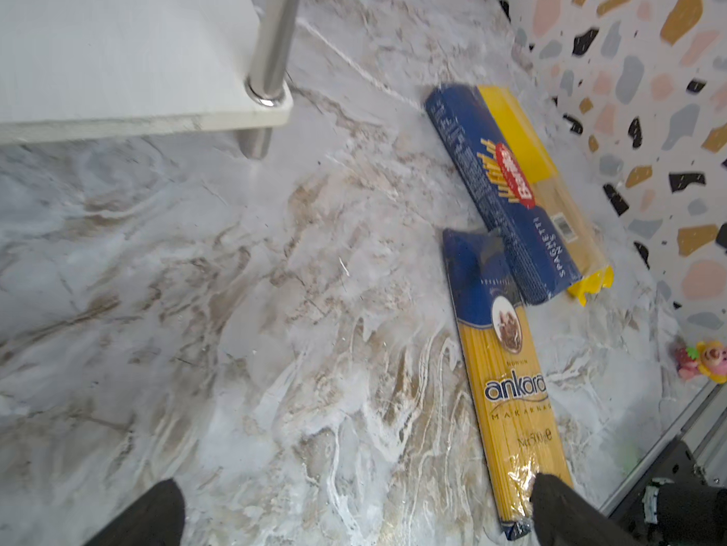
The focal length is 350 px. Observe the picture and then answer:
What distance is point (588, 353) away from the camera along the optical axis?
1.398 ft

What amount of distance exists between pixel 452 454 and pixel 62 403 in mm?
295

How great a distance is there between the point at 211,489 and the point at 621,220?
71.9 cm

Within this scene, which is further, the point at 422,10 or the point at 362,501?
the point at 422,10

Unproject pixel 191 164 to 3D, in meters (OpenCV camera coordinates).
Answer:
(-0.150, -0.086, 0.309)

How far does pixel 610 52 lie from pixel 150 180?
700 mm

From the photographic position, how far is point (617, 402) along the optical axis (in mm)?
415

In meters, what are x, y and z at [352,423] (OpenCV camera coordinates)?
(-0.009, 0.117, 0.280)

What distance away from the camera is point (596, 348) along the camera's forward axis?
17.11 inches

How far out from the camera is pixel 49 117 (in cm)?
21.3

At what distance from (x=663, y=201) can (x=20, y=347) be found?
80.0cm

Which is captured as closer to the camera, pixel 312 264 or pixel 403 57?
pixel 312 264

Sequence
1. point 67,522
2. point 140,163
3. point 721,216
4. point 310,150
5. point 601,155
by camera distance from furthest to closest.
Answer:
point 601,155 > point 721,216 > point 310,150 > point 140,163 > point 67,522

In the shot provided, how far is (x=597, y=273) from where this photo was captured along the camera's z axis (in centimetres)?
44.5

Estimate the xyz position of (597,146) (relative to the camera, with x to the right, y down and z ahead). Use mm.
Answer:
(409, -204, 639)

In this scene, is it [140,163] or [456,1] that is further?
[456,1]

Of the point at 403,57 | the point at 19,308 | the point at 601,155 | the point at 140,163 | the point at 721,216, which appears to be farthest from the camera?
the point at 601,155

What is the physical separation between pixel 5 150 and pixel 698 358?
76.3cm

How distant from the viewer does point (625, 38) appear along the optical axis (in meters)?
0.580

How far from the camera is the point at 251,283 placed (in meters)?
0.290

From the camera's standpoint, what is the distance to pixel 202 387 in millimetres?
247

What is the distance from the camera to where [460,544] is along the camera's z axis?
27.8 cm

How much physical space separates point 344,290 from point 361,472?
0.470 ft
